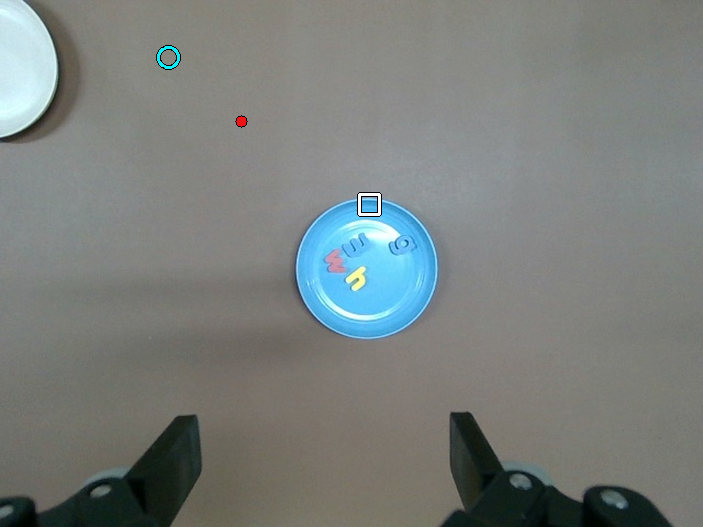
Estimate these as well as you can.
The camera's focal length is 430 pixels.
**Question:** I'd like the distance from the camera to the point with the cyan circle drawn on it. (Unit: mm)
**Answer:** 583 mm

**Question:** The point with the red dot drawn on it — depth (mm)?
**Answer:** 593 mm

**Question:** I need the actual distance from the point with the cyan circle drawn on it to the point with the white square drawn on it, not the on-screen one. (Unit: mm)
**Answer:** 344 mm

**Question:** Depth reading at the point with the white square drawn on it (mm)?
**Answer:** 592 mm

